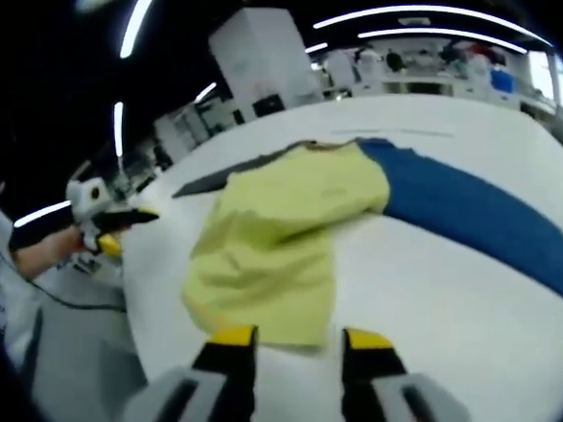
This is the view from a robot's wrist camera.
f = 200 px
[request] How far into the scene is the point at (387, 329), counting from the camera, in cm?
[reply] Approximately 10.1 centimetres.
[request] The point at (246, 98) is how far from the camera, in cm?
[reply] Around 280.5 centimetres.
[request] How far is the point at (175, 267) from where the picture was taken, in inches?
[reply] Depth: 10.2 inches.
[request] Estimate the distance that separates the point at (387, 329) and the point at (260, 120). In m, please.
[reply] Roughly 1.399 metres.
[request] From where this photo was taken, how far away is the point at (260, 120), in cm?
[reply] 128.9 centimetres, roughly.
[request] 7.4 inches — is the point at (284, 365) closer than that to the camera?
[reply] Yes.
